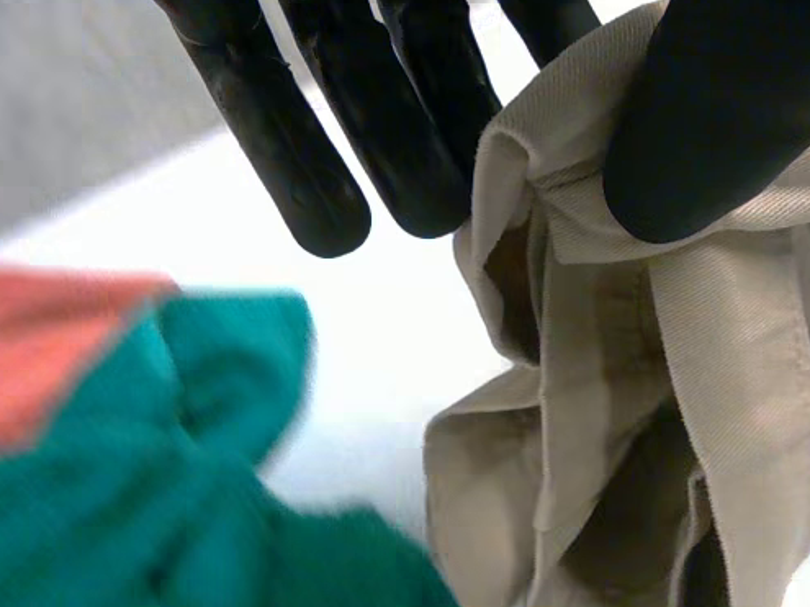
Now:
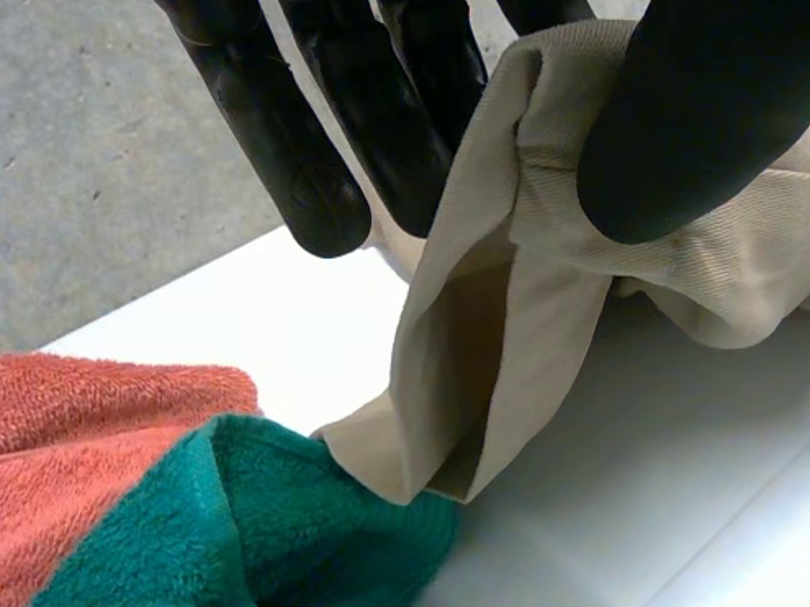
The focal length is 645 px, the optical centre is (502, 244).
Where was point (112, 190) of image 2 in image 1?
[35, 110]
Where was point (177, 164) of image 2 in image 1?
[97, 86]
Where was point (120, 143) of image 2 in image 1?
[39, 65]
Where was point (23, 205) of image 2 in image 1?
out of view
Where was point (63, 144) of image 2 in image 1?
out of view
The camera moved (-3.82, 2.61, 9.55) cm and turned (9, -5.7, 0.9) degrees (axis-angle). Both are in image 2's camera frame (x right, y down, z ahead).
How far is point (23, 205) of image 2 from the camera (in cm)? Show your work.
In image 1: out of view, so can't triangulate
Depth by eye: about 53.5 cm
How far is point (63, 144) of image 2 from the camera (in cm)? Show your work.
In image 1: out of view, so can't triangulate
Depth by eye: about 54.0 cm
